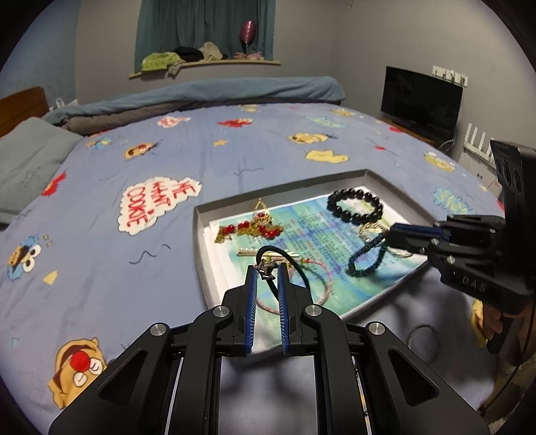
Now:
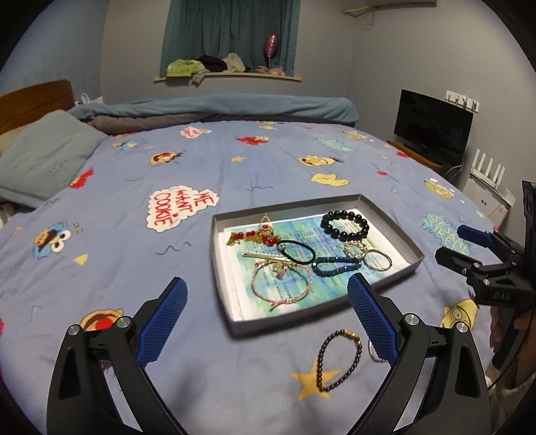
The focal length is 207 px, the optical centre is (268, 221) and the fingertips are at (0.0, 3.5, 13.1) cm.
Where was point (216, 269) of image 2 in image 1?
[204, 276]
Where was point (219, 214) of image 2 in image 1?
[203, 205]
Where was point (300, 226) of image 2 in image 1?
[303, 210]
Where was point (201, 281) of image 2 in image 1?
[187, 294]
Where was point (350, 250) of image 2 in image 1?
[368, 235]
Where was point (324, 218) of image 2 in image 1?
[330, 199]
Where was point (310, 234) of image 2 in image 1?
[316, 220]
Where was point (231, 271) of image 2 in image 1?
[224, 276]
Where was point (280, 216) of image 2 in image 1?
[277, 201]
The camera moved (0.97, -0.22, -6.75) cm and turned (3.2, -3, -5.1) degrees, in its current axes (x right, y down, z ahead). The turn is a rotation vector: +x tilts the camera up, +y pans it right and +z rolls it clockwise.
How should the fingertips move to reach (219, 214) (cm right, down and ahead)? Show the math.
Match in image 1: (203, 205)
Lens distortion: small
Without the rotation = (203, 205) rotated by (-3.2, 3, 5.1) degrees = (216, 212)
Disparity in x = 216 − 219 = -3 px, too small to triangulate
Depth ≈ 32.7 cm
Right of the camera = (x − centre x) × depth ÷ focal length = (219 − 268) × 32.7 ÷ 207 = -7.7 cm
Down from the camera = (y − centre y) × depth ÷ focal length = (214 − 221) × 32.7 ÷ 207 = -1.1 cm
Offset = (right, down, depth) − fingertips = (-7.7, -1.1, 32.7) − (0.0, 3.5, 13.1) = (-7.7, -4.6, 19.6) cm
If I closed now, would that point be between the fingertips? no
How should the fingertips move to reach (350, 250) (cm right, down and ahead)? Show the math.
Match in image 1: (368, 235)
Lens distortion: small
Without the rotation = (368, 235) rotated by (-3.2, 3, 5.1) degrees = (380, 257)
Disparity in x = 380 − 350 = 30 px
Pixels from centre = 380 − 268 = 112 px
Depth = (focal length × move right − pixels from centre × move ahead) ÷ disparity = (207 × 0.97 − 112 × (-6.75)) ÷ 30 = (200.79 − (-756)) ÷ 30 = 956.79 ÷ 30 = 31.9 cm
Right of the camera ≈ 13.7 cm
Down from the camera ≈ 4.9 cm
Offset = (right, down, depth) − fingertips = (13.7, 4.9, 31.9) − (0.0, 3.5, 13.1) = (13.7, 1.4, 18.8) cm
If I closed now, would that point be between the fingertips? no
